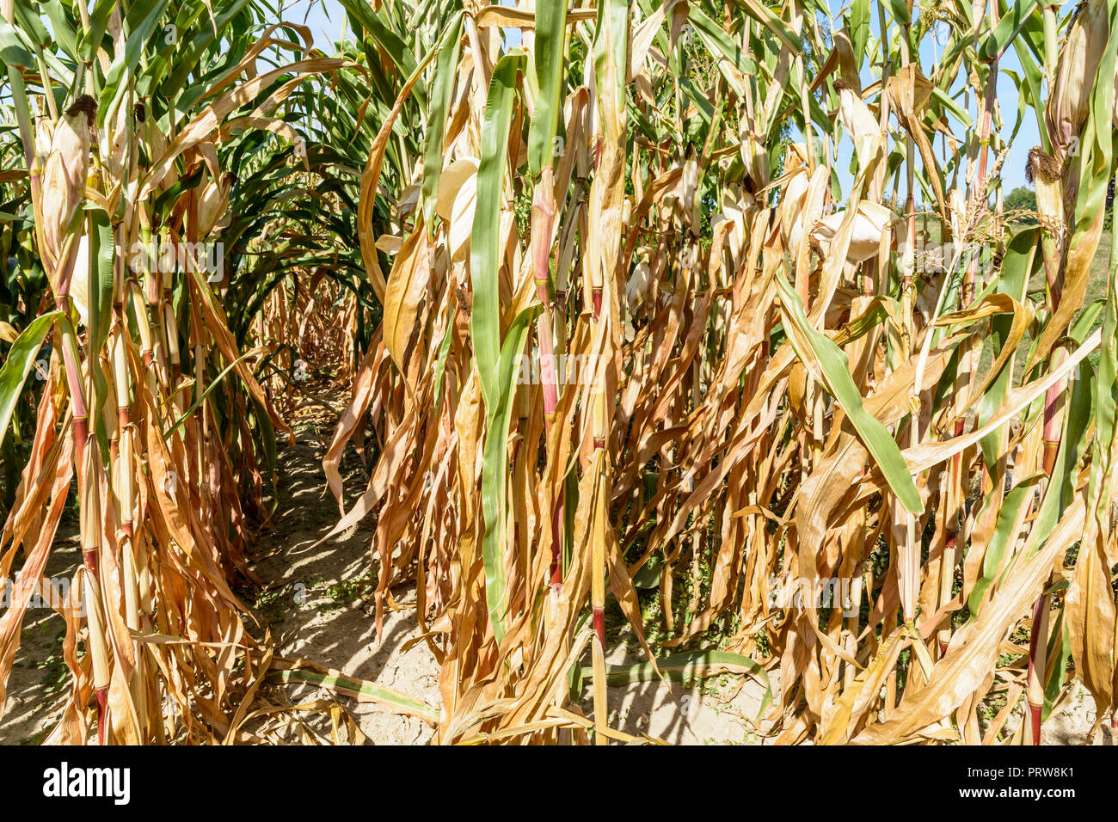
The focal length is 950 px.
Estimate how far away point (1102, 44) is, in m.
1.122
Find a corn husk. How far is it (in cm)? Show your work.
Pixel: (65, 175)
Endpoints: (54, 283), (82, 95)
Span in the image = sqrt((82 - 54)^2 + (283 - 95)^2) = 190 px
Real span ≈ 24.0 cm
Distance from the camera = focal length * real span / span in the image = 950 * 24.0 / 190 = 120.0 cm
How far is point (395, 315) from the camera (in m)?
1.256
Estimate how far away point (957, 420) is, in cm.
145.4
